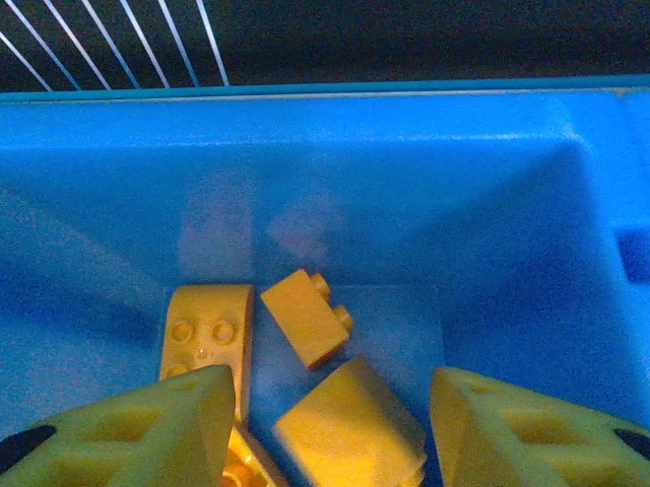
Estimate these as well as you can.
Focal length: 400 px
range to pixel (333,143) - 8 cm
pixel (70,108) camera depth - 8 cm
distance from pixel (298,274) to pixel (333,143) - 8 cm
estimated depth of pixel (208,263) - 14 cm
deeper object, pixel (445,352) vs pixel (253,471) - Pixel (445,352)
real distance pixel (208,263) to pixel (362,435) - 8 cm
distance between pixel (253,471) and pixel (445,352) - 9 cm
